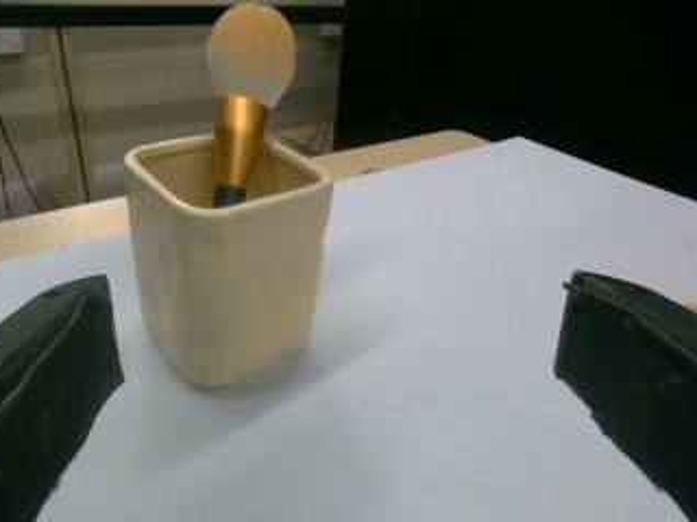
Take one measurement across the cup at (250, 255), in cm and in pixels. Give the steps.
True size ~ 9.8 cm
Endpoints: (135, 269), (321, 248)
Size in pixels = sqrt((321 - 135)**2 + (269 - 248)**2) = 187 px
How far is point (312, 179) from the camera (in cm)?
23.4
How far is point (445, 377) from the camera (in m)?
0.273
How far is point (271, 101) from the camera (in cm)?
24.8
